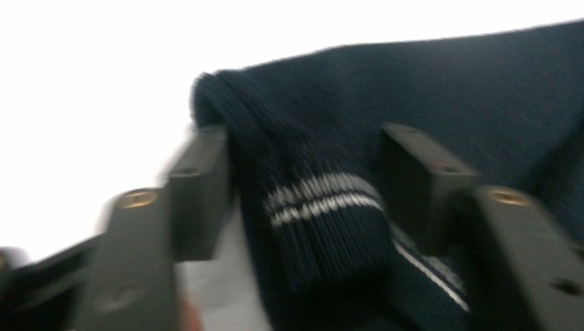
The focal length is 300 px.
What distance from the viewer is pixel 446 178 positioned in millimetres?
78

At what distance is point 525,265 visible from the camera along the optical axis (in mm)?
57

